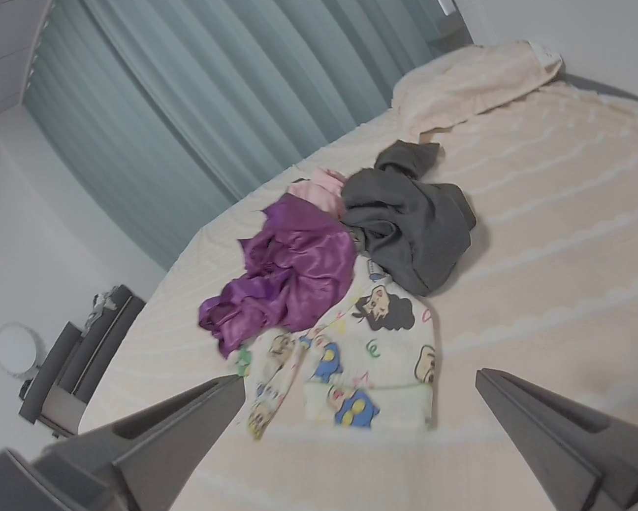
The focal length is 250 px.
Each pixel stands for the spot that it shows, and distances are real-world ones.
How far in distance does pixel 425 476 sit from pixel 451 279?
0.653 feet

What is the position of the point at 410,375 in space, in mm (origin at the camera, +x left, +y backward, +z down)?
(-84, -218, 115)

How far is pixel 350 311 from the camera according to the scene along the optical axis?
0.956 feet

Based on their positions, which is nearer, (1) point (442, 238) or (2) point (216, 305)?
(1) point (442, 238)

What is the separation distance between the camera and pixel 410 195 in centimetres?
26.3

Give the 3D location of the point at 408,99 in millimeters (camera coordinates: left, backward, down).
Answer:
(-229, -585, -417)

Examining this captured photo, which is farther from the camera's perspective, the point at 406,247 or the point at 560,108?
the point at 560,108

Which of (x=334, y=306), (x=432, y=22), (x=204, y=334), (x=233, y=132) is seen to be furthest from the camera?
(x=233, y=132)

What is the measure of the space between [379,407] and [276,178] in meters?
1.272

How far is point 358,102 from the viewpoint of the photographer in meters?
1.302

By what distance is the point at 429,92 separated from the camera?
1.703ft

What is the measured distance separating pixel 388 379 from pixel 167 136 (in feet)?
6.873

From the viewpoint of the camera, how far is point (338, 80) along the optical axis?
1.239 meters

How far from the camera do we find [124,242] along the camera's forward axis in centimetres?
248.0

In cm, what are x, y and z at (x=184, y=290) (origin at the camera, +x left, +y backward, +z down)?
(52.0, -93.4, 13.4)

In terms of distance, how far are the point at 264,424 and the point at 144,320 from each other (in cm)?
111.1

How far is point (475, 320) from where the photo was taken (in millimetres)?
215

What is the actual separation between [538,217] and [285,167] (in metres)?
1.606

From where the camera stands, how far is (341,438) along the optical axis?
215 millimetres

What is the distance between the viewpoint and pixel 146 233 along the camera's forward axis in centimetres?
239.7

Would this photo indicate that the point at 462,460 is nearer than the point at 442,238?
Yes

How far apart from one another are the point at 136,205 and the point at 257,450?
104.07 inches

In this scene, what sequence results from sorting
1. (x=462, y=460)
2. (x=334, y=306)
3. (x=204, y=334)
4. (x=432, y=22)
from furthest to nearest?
(x=432, y=22)
(x=204, y=334)
(x=334, y=306)
(x=462, y=460)
